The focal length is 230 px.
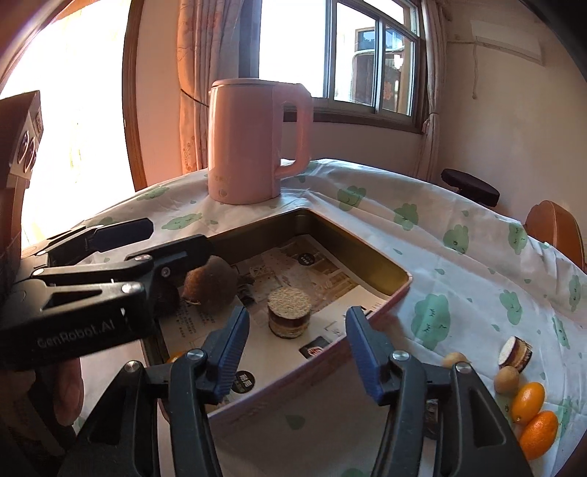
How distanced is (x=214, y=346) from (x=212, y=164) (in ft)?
1.13

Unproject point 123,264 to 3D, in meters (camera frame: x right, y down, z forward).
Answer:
(-0.073, 0.005, 0.075)

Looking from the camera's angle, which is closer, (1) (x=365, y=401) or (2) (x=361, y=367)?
(2) (x=361, y=367)

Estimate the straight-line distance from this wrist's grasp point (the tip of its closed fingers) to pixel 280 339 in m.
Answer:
0.05

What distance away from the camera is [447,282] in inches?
8.76

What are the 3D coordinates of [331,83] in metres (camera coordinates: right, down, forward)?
(0.221, -1.057, 1.103)

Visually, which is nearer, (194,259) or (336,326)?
(194,259)

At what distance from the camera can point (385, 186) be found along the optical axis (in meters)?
0.35

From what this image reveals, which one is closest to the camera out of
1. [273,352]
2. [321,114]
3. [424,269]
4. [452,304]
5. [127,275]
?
[127,275]

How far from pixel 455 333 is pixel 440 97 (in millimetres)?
2308

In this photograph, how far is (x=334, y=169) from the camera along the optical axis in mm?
387

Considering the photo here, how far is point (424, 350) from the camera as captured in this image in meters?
0.16

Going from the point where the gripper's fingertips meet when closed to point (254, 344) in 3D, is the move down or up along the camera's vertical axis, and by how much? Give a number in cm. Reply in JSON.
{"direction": "down", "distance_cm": 3.5}

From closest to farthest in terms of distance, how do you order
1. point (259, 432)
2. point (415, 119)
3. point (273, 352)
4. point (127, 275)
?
point (127, 275) < point (259, 432) < point (273, 352) < point (415, 119)

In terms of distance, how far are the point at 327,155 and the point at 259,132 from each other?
1.13 m

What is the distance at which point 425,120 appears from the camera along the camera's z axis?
1637 mm

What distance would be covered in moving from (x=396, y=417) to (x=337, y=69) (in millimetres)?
1658

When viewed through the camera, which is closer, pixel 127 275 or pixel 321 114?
pixel 127 275

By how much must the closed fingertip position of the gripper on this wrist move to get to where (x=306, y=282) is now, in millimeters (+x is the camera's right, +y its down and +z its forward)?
(9, -7, 92)

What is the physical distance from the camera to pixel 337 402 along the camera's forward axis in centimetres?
12.7

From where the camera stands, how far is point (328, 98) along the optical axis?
1.16 metres

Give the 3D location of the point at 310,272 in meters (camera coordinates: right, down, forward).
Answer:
(0.015, 0.020, 0.232)

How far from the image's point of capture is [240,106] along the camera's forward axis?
0.28 metres

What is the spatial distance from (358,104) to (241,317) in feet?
5.55

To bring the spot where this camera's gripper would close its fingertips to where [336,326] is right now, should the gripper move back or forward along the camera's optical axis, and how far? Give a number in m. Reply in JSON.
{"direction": "forward", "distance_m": 0.049}

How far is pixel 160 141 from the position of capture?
757 mm

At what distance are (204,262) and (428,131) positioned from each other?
7.643ft
